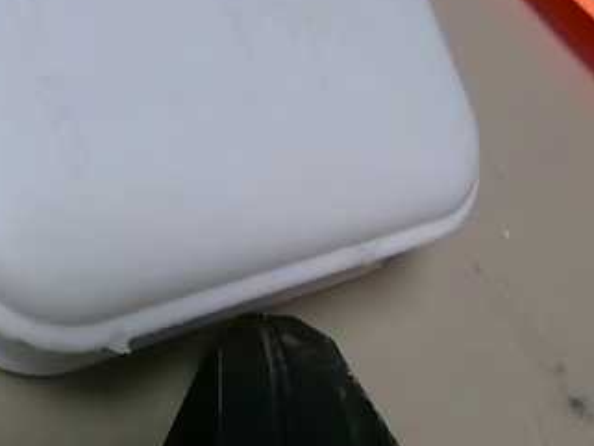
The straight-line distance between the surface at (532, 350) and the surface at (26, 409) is 104 mm.
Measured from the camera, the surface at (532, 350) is 155 mm away.
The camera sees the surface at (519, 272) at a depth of 161 mm.
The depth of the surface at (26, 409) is 99 mm.
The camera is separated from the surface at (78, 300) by 82 mm.
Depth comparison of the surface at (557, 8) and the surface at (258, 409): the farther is the surface at (557, 8).
